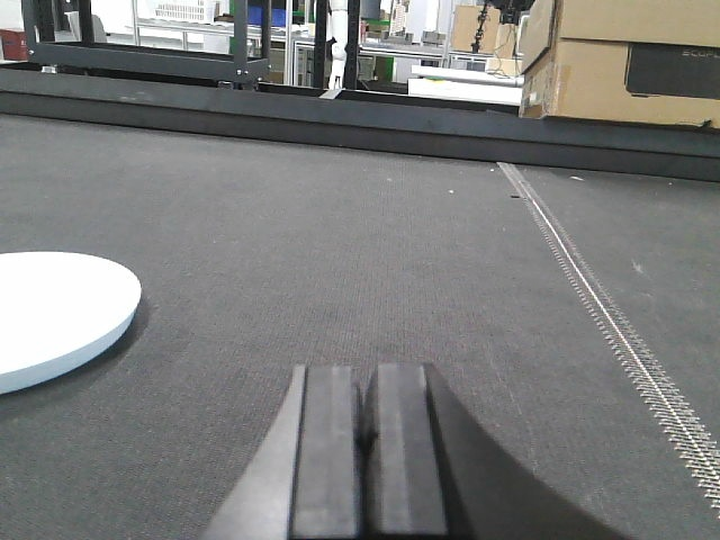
Query: Checking: how far is the plate at (51, 309) from my camera right now, in centimeters?
Result: 40.4
Query: Give me the range from the camera to pixel (550, 377). I need it in centimeters.
Result: 39.0
Query: Find out if pixel (685, 98) is farther than 70 centimetres from the camera
(yes/no)
Result: Yes.
Query: Which is at a greater distance from the camera, pixel (213, 92) or pixel (323, 173)?
Result: pixel (213, 92)
Query: So how far is the plate at (51, 309) from pixel (520, 165), in centimeters?
Result: 76.4
